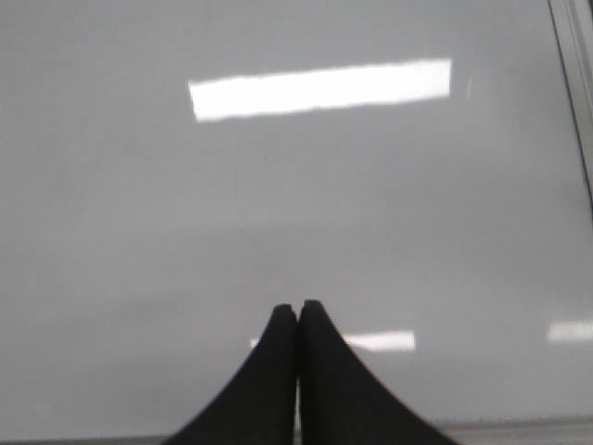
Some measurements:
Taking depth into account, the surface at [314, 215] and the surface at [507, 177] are 11.0cm apart.
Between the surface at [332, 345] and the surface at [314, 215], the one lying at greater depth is the surface at [314, 215].
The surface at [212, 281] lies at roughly 24.5cm from the camera.
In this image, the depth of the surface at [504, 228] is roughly 25.0cm.
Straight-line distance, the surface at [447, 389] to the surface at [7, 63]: 31.0cm.
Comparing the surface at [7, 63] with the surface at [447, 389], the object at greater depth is the surface at [7, 63].
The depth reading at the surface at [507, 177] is 25.7cm.
